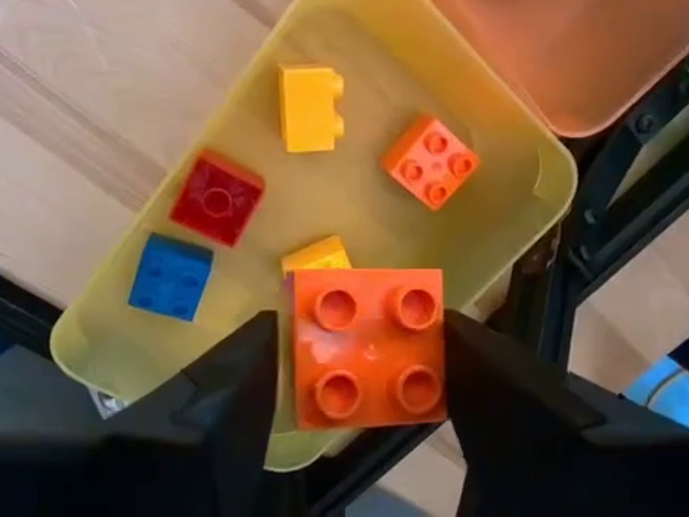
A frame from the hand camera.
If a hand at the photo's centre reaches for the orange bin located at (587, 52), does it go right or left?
right
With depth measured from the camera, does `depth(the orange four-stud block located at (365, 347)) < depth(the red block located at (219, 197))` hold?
yes
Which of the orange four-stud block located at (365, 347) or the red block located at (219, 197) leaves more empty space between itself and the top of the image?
the orange four-stud block
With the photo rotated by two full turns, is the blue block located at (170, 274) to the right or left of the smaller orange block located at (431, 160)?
left
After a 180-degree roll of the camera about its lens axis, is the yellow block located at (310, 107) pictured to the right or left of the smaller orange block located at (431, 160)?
right
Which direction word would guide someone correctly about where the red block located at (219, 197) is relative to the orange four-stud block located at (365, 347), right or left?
left
